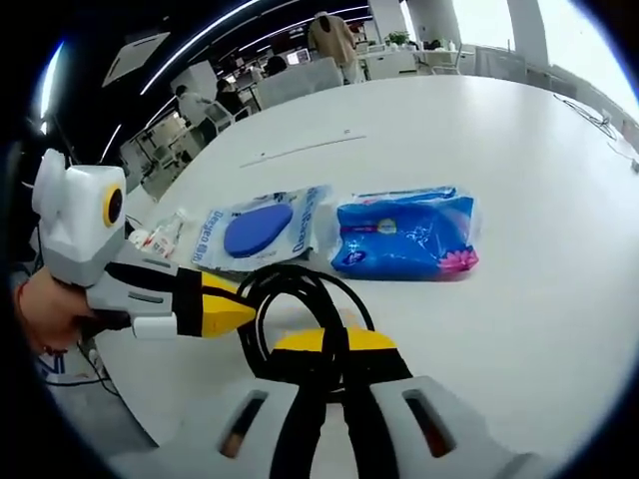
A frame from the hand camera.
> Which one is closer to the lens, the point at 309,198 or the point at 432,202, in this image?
The point at 432,202 is closer.
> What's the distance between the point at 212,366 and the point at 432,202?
279 mm
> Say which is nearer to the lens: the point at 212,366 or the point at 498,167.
Closer: the point at 212,366
